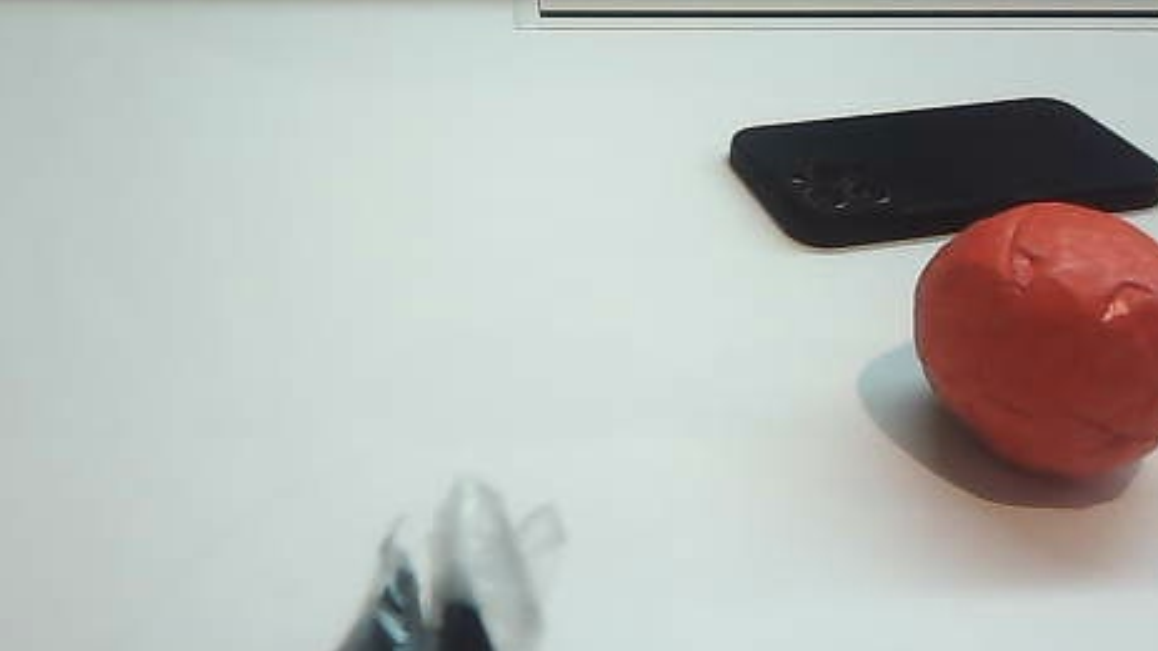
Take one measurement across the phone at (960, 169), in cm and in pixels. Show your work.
Physical size: about 17.0 cm
Edges: (754, 191), (1142, 150)
Apparent size = sqrt((1142 - 754)^2 + (191 - 150)^2) = 390 px
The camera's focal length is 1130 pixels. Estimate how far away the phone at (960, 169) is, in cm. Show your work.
Distance from the camera = focal length * physical size / apparent size = 1130 * 17.0 / 390 = 49.3 cm
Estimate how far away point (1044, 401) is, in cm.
30.1
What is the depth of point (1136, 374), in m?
0.295
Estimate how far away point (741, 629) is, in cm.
27.9
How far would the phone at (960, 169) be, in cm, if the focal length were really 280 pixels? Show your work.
Distance from the camera = focal length * physical size / apparent size = 280 * 17.0 / 390 = 12.2 cm
